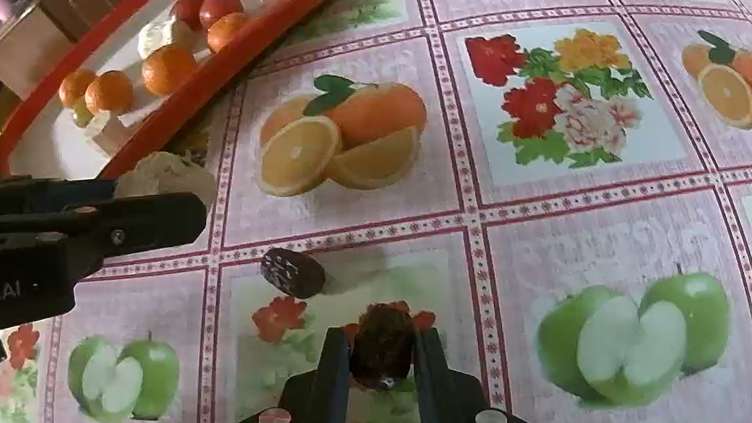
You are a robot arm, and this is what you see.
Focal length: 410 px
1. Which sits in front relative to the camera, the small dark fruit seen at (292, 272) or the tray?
The small dark fruit is closest.
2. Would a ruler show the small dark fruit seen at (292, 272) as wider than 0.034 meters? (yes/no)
No.
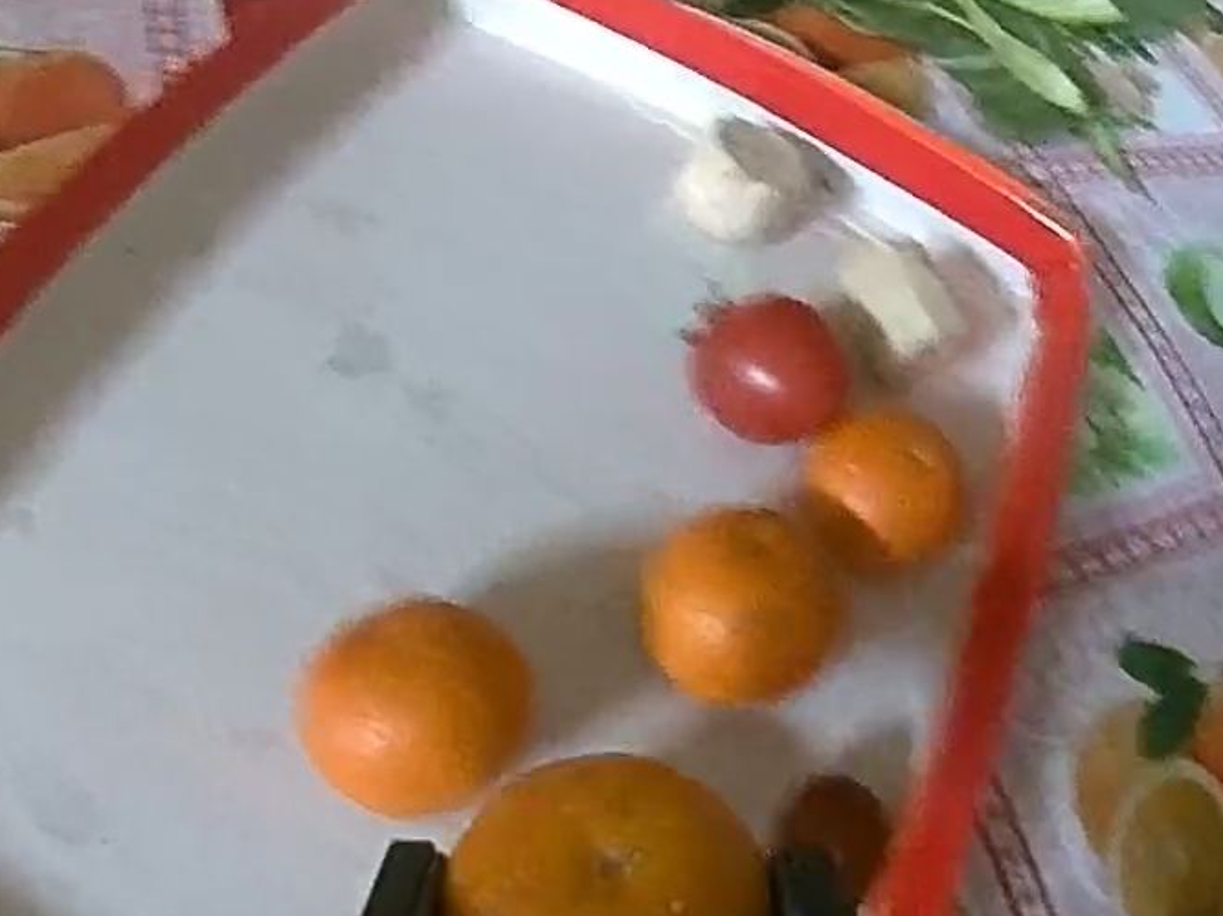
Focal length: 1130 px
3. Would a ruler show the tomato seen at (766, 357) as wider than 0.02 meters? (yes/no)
Yes.
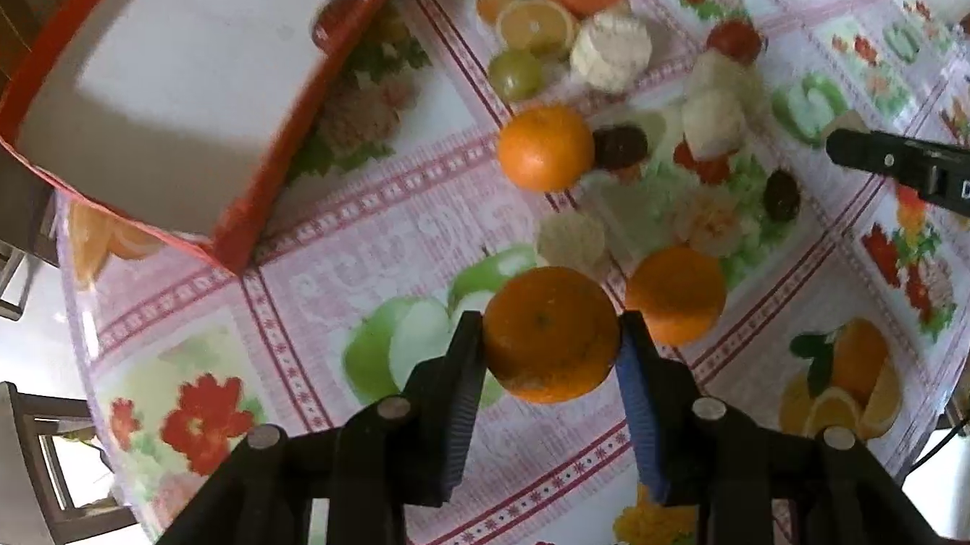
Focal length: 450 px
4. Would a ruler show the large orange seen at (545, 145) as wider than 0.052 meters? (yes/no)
No.
